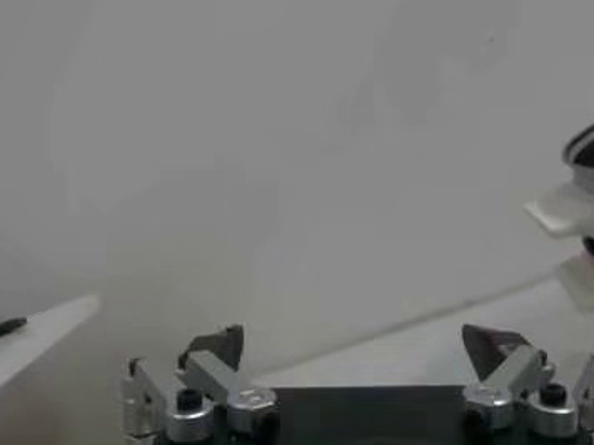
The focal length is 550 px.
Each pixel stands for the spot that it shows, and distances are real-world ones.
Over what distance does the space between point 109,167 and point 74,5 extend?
215 millimetres

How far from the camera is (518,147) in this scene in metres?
0.692

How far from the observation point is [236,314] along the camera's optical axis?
79.0 cm

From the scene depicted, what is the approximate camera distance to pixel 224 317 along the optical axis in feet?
2.601

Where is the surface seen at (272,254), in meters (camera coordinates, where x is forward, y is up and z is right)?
(0.763, -0.043, -0.033)

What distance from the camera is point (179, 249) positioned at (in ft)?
2.549

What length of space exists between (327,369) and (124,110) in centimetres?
43.8

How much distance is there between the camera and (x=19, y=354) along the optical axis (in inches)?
22.27

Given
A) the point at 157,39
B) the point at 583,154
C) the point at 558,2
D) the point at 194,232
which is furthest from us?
the point at 194,232

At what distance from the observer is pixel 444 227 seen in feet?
2.385

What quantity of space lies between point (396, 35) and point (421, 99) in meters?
0.085

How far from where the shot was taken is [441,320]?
0.731 metres

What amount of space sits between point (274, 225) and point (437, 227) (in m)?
0.221

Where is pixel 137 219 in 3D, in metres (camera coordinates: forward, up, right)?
(0.774, 0.005, -0.221)

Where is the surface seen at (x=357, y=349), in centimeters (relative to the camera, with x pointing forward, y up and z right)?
(74.9, -17.2, 8.4)

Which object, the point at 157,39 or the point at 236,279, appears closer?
the point at 157,39

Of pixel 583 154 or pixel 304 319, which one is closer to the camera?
pixel 583 154

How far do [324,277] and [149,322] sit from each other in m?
0.265

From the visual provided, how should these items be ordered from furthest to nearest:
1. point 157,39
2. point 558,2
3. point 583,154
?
point 157,39, point 558,2, point 583,154

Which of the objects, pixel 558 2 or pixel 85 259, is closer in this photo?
pixel 558 2

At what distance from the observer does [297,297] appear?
0.773m

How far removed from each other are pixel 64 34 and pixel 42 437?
60.7 centimetres

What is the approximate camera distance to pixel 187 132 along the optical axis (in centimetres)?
73.8
